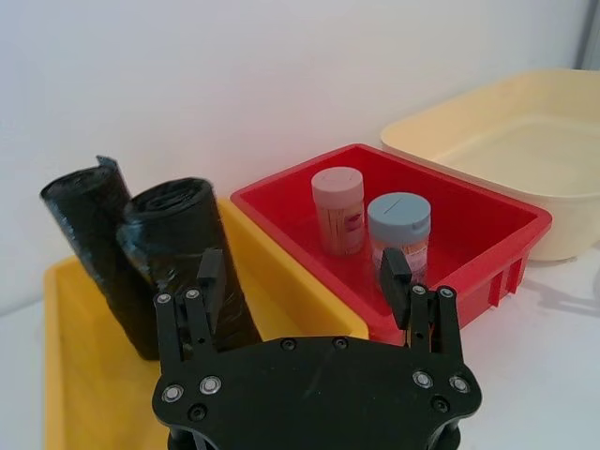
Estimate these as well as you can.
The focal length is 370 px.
Question: Compute the depth of the slimmer roll seen at (85, 226) in camera coordinates.
Answer: 8.9 in.

Question: how far away is the garbage bag seen at (179, 254) from the camera in this shot
Answer: 7.5 in.

Question: depth check: the spot at pixel (313, 81) beyond the spot at pixel (67, 263)? (Y/N)
Answer: Y.

Question: Pick the nearer of the spot at pixel (310, 391) and the spot at pixel (214, 46).
Answer: The spot at pixel (310, 391).

Question: Would you say the spot at pixel (140, 52) is behind the spot at pixel (500, 362), depth-wise, from the camera's view? (Y/N)
Answer: Y.

Question: Please give distance of the garbage bag seen at (179, 254) from the spot at pixel (216, 361).
Answer: 3.8 in.

Question: What's the z-distance of the spot at pixel (216, 361) from the camera?
Answer: 4.2 in.

